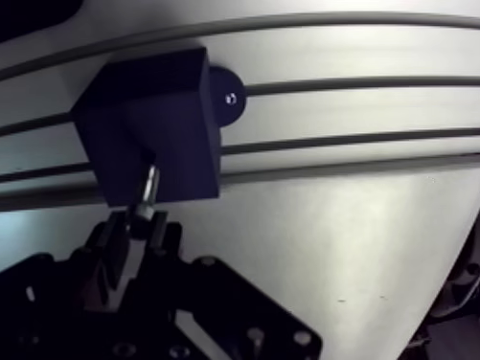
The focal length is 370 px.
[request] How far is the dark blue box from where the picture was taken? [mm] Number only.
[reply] 190
